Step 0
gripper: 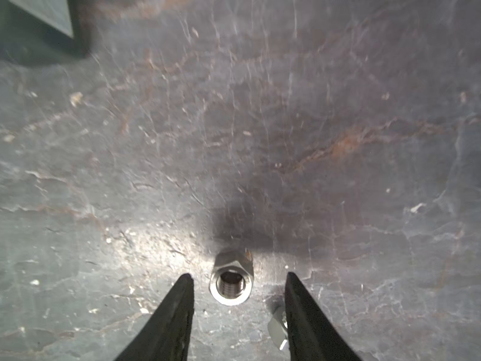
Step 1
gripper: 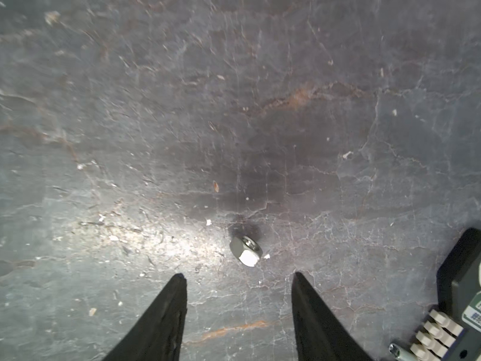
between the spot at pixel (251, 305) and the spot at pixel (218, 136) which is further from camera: The spot at pixel (251, 305).
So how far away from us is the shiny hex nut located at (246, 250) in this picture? 13.1 cm.
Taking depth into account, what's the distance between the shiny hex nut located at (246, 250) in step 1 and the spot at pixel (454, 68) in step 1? 20.4 cm.
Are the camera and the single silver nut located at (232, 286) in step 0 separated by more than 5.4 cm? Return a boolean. True
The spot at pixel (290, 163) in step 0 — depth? 11.5 cm.
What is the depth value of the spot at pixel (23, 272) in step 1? 13.3 cm.
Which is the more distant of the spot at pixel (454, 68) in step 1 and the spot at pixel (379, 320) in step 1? The spot at pixel (379, 320) in step 1.
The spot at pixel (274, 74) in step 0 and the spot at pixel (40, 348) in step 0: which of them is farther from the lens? The spot at pixel (40, 348) in step 0.
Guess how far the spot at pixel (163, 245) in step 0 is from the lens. 12.5 cm.
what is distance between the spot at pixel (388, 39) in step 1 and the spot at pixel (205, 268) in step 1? 20.3 cm.
